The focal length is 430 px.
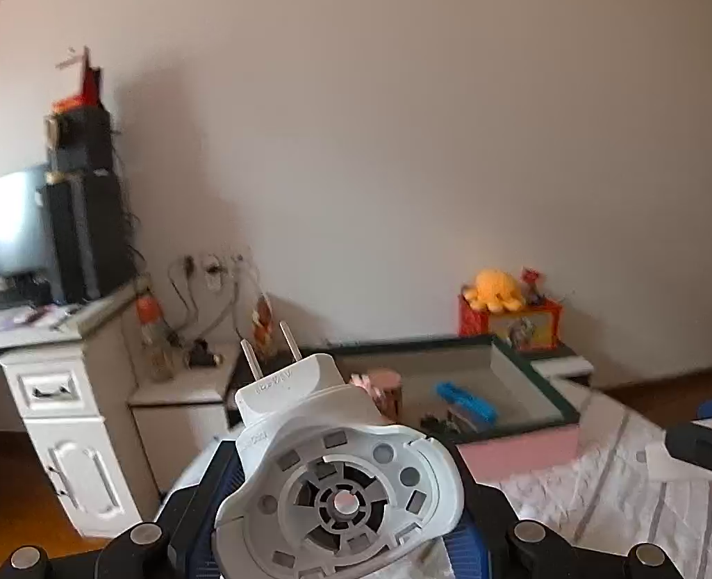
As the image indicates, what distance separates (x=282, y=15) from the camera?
1.24 m

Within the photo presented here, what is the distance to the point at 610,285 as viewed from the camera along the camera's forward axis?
62.97 inches

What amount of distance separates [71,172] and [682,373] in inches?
109.81

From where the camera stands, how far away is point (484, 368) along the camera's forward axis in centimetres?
58.3

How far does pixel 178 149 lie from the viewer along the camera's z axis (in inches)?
51.05

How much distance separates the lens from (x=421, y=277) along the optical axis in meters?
1.50

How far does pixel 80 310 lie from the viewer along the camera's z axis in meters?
0.97

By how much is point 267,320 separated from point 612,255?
1.40 metres

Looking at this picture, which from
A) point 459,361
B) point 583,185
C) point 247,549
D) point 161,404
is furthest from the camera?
point 583,185

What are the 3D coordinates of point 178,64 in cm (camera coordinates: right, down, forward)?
(-58.3, -78.6, 123.1)

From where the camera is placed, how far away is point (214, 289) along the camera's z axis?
140.4cm

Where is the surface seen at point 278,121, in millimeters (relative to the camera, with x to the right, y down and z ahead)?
(-245, -556, 1321)

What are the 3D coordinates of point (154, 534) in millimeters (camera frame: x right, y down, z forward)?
(-39, 47, 67)

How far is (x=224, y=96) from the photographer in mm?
1278

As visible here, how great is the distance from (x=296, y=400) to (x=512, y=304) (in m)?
1.34

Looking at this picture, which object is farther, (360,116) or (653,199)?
(653,199)

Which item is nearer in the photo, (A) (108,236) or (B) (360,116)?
(A) (108,236)

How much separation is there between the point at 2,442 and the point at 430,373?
2.12 metres

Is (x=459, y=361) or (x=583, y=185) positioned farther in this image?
(x=583, y=185)

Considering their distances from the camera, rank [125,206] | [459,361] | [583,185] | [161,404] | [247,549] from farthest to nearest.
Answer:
[583,185]
[125,206]
[161,404]
[459,361]
[247,549]

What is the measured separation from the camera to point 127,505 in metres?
1.00

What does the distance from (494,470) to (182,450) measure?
1062 mm

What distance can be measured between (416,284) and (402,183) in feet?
1.17
